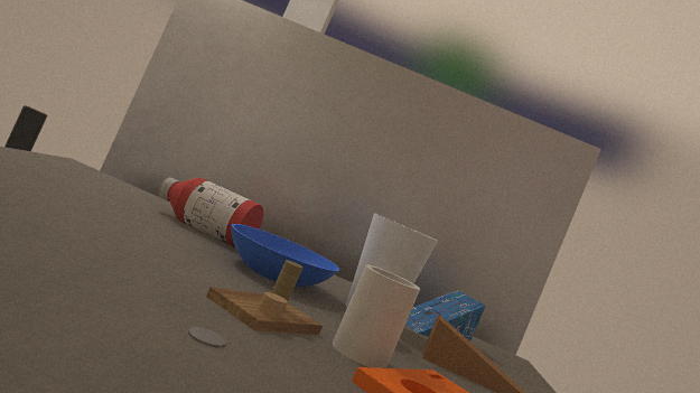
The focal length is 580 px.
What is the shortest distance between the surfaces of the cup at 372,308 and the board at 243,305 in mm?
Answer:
14 mm
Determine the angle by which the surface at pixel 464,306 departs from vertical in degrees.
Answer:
57 degrees
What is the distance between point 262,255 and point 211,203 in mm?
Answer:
154 mm
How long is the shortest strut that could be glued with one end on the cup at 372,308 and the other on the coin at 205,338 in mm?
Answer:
120 mm
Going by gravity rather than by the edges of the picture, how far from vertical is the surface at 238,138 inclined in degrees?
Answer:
0 degrees
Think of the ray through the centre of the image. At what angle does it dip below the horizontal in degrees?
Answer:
0 degrees
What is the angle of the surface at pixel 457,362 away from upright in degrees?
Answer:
0 degrees
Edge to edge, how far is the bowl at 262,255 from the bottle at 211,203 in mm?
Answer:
12 mm
